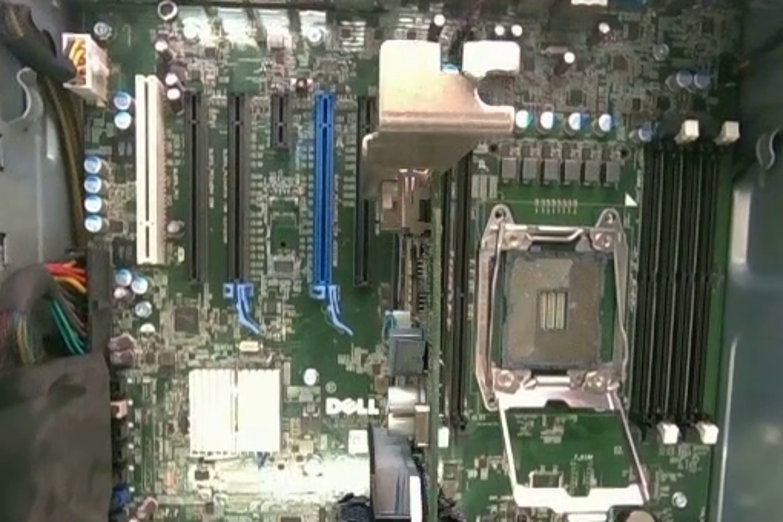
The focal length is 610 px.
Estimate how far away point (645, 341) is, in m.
0.306
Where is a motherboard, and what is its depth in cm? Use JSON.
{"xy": [287, 312], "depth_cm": 29.9}
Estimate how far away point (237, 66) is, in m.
0.288
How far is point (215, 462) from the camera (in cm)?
30.4
